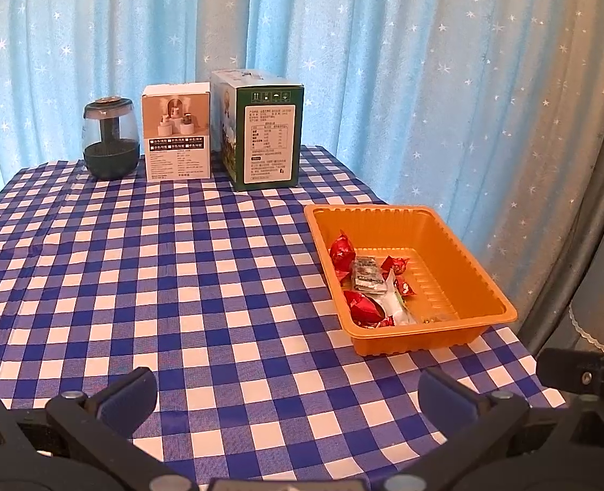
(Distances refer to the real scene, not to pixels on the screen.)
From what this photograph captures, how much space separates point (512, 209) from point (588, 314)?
449 millimetres

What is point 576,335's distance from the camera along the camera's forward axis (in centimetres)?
109.1

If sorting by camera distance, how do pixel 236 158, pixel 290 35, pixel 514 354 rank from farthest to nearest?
pixel 290 35, pixel 236 158, pixel 514 354

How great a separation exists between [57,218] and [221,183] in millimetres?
329

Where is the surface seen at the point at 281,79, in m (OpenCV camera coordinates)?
(-0.038, -0.331, 0.748)

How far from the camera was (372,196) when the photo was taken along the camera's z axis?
0.776 m

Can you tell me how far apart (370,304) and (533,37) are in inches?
38.94

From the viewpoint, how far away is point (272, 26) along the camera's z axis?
3.040ft

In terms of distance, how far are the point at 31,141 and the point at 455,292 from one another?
1228 mm

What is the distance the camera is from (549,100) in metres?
1.015

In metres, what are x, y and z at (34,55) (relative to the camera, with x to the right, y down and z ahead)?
(-0.754, -0.564, 0.859)

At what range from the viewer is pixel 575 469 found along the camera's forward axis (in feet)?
0.172

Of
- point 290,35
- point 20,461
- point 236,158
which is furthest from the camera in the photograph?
point 290,35

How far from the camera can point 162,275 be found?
524 mm

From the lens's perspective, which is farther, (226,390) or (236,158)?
(236,158)

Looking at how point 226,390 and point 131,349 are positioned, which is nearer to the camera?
point 226,390

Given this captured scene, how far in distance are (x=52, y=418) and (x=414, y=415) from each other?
36.7 cm

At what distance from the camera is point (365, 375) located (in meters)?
0.410

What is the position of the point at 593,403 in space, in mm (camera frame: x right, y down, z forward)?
(72, 37, 73)

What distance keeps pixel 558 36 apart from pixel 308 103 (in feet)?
2.665

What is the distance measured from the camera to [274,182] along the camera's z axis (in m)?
0.770

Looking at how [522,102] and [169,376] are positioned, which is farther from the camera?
[522,102]

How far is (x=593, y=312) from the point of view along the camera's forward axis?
104.0cm
